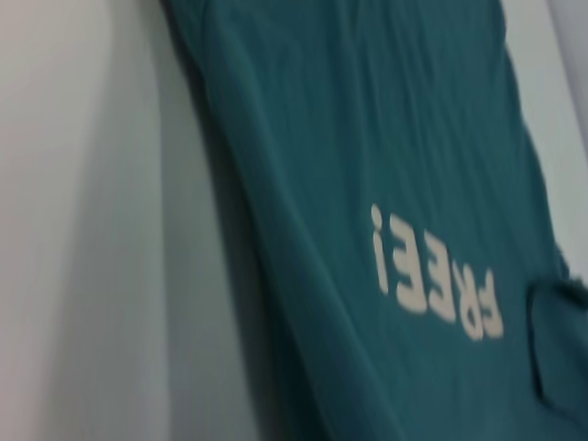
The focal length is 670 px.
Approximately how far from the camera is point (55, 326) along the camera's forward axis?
18.7 cm

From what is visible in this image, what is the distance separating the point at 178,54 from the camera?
26.9 cm

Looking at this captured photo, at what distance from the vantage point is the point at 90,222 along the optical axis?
0.681 feet

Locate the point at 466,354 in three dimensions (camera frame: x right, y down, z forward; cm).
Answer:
(10.2, 7.9, 40.0)

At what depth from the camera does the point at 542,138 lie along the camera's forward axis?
74.2 cm

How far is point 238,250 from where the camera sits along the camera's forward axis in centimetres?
26.0

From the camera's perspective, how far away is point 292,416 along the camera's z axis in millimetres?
250

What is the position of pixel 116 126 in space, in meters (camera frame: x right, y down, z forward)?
(-0.060, -0.032, 0.229)

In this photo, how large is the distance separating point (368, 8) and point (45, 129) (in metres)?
0.286

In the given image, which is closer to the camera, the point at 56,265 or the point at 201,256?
the point at 56,265

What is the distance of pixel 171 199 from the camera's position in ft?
0.789

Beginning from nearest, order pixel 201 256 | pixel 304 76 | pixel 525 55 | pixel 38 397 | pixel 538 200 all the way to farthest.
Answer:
pixel 38 397, pixel 201 256, pixel 304 76, pixel 538 200, pixel 525 55

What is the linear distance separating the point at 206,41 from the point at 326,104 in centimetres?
9.7

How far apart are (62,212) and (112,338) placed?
0.133 ft

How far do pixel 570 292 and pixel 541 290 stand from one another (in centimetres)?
5.3

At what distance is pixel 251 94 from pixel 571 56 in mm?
855

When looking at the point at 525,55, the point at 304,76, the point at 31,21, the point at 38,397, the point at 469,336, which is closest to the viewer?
the point at 38,397

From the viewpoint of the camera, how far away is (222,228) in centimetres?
25.7

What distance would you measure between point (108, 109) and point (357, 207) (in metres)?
0.151

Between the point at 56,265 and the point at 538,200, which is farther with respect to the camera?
the point at 538,200

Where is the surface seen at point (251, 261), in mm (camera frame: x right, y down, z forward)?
(-17, 16, 265)

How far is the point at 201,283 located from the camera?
238 mm

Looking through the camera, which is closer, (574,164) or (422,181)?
(422,181)
